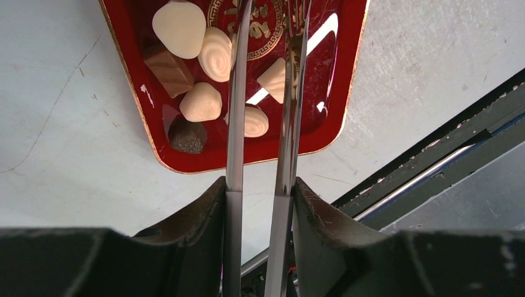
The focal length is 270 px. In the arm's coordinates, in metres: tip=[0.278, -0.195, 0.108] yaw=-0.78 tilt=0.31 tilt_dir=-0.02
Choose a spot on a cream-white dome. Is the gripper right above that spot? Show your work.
Cream-white dome: pixel (200, 102)
Spot straight below the gripper: (260, 180)
Offset right in the image ≈ -0.028 m
Offset up in the image ≈ 0.009 m
Image right, in the arm's axes = (cos(yaw), sin(yaw)) = (cos(-0.78), sin(-0.78)) = (0.711, -0.703)
Image up, in the arm's axes = (-sin(yaw), cos(yaw)) = (0.703, 0.711)
Move = offset right × image right + offset up × image up = -0.028 × (0.711, -0.703) + 0.009 × (0.703, 0.711) = (-0.014, 0.026) m
Goal = tip + move = (0.278, -0.195) + (-0.014, 0.026) = (0.264, -0.169) m
Distance to move = √((-0.014)² + 0.026²) = 0.030 m
Lined up (within 0.02 m)? 0.030 ≥ 0.02, so no
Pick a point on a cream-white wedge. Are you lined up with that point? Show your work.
Cream-white wedge: pixel (273, 77)
Spot straight below the gripper: (260, 180)
Offset right in the image ≈ 0.030 m
Offset up in the image ≈ 0.022 m
Image right, in the arm's axes = (cos(yaw), sin(yaw)) = (cos(-0.78), sin(-0.78)) = (0.711, -0.703)
Image up, in the arm's axes = (-sin(yaw), cos(yaw)) = (0.703, 0.711)
Move = offset right × image right + offset up × image up = 0.030 × (0.711, -0.703) + 0.022 × (0.703, 0.711) = (0.037, -0.005) m
Goal = tip + move = (0.278, -0.195) + (0.037, -0.005) = (0.315, -0.200) m
Distance to move = √(0.037² + (-0.005)²) = 0.037 m
Lined up (within 0.02 m)? 0.037 ≥ 0.02, so no
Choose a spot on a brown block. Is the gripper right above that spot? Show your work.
Brown block: pixel (168, 69)
Spot straight below the gripper: (260, 180)
Offset right in the image ≈ -0.045 m
Offset up in the image ≈ 0.037 m
Image right, in the arm's axes = (cos(yaw), sin(yaw)) = (cos(-0.78), sin(-0.78)) = (0.711, -0.703)
Image up, in the arm's axes = (-sin(yaw), cos(yaw)) = (0.703, 0.711)
Move = offset right × image right + offset up × image up = -0.045 × (0.711, -0.703) + 0.037 × (0.703, 0.711) = (-0.006, 0.058) m
Goal = tip + move = (0.278, -0.195) + (-0.006, 0.058) = (0.272, -0.137) m
Distance to move = √((-0.006)² + 0.058²) = 0.058 m
Lined up (within 0.02 m)? 0.058 ≥ 0.02, so no
